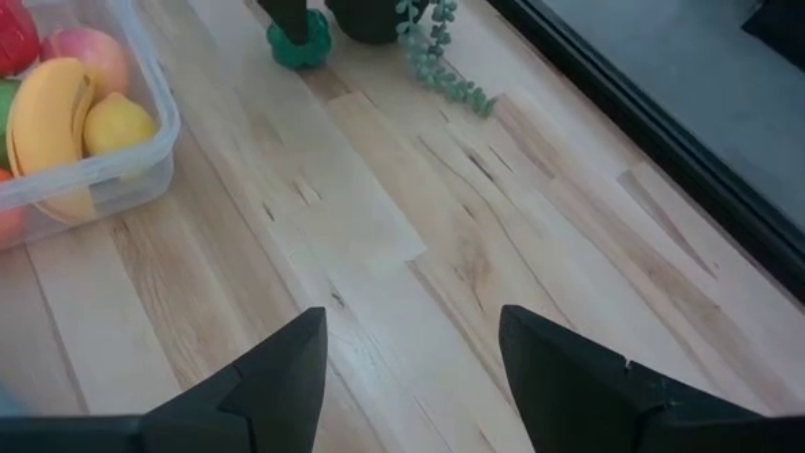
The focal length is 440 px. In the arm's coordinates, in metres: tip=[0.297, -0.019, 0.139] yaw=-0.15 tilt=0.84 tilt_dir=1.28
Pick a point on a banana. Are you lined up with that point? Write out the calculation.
Banana: at (53, 99)
Going straight down, the gripper lands at: (348, 403)
Gap right in the picture ≈ -0.175 m
Gap up in the picture ≈ 0.150 m
Picture right, in the arm's axes = (cos(yaw), sin(yaw)) = (cos(-0.15), sin(-0.15)) = (0.989, -0.149)
Picture up, in the arm's axes = (-sin(yaw), cos(yaw)) = (0.149, 0.989)
Move = gap right × picture right + gap up × picture up = -0.175 × (0.989, -0.149) + 0.150 × (0.149, 0.989) = (-0.151, 0.174) m
Target = tip + move = (0.297, -0.019) + (-0.151, 0.174) = (0.146, 0.155) m
Length of the move = √((-0.151)² + 0.174²) = 0.230 m
Lined up (within 0.02 m)? 0.230 ≥ 0.02, so no
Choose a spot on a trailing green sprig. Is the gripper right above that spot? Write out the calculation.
Trailing green sprig: at (430, 72)
Going straight down, the gripper lands at: (348, 403)
Gap right in the picture ≈ 0.061 m
Gap up in the picture ≈ 0.265 m
Picture right, in the arm's axes = (cos(yaw), sin(yaw)) = (cos(-0.15), sin(-0.15)) = (0.989, -0.149)
Picture up, in the arm's axes = (-sin(yaw), cos(yaw)) = (0.149, 0.989)
Move = gap right × picture right + gap up × picture up = 0.061 × (0.989, -0.149) + 0.265 × (0.149, 0.989) = (0.100, 0.253) m
Target = tip + move = (0.297, -0.019) + (0.100, 0.253) = (0.397, 0.234) m
Length of the move = √(0.100² + 0.253²) = 0.272 m
Lined up (within 0.02 m)? 0.272 ≥ 0.02, so no
